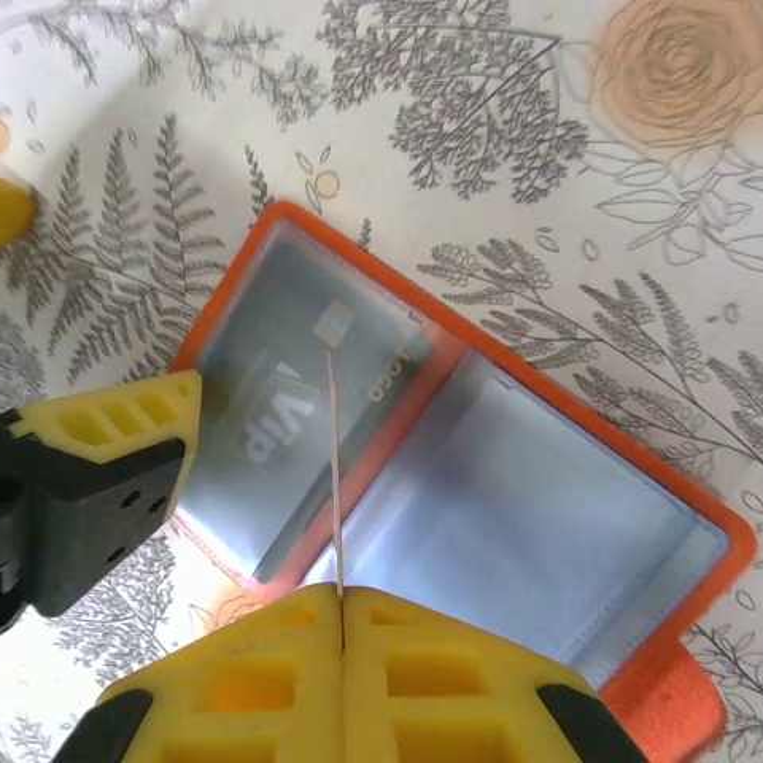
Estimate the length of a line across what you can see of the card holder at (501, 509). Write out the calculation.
Real size ≈ 16.2 cm
Opposite edges: (186, 339), (716, 696)
Size in the image = √((716 - 186)² + (696 - 339)²) = 639 px
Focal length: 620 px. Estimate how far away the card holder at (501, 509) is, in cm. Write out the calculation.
Depth = focal length × real size / size in the image = 620 × 16.2 / 639 = 15.7 cm
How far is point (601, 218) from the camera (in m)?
0.15
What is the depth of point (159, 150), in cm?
19.1
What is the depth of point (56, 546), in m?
0.13
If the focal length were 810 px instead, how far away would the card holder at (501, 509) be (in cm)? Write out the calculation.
Depth = focal length × real size / size in the image = 810 × 16.2 / 639 = 20.5 cm
